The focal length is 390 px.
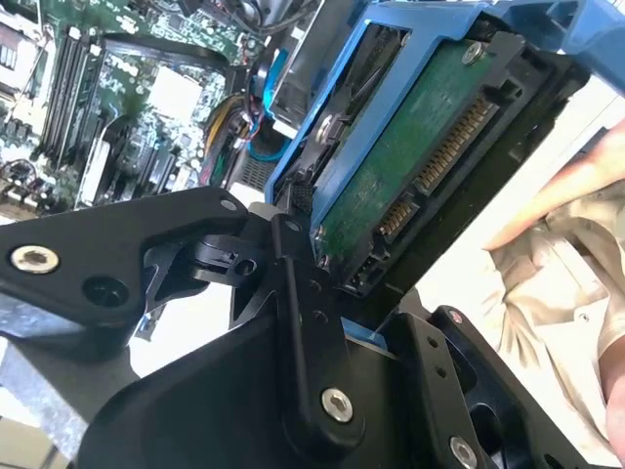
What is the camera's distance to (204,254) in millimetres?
102

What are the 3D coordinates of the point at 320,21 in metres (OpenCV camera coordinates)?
(0.007, -0.147, 0.266)

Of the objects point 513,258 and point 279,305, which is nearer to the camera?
point 279,305

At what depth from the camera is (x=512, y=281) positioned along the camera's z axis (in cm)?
68.7

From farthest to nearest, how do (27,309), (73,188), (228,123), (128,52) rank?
1. (73,188)
2. (228,123)
3. (128,52)
4. (27,309)

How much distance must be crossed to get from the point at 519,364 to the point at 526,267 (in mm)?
171

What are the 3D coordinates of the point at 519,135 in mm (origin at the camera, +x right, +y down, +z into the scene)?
(46, -22, 84)

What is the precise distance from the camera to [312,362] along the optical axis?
69 millimetres

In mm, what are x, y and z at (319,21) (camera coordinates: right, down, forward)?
(6, -147, 265)

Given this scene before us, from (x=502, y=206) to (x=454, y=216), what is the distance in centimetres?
47.7

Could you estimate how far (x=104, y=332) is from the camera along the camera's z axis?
0.061 metres

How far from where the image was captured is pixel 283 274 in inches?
3.71

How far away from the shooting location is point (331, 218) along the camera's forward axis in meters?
0.127

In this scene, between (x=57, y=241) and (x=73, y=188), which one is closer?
(x=57, y=241)

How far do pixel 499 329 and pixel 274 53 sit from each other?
565mm

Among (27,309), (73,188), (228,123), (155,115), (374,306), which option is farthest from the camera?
(73,188)

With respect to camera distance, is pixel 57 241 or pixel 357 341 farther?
pixel 357 341

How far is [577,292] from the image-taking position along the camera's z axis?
0.605m

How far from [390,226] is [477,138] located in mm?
30

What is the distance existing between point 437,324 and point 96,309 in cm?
9.4

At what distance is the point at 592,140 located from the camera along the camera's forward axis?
582 millimetres

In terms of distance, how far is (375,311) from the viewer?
0.110 metres

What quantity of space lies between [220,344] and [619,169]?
27.39 inches
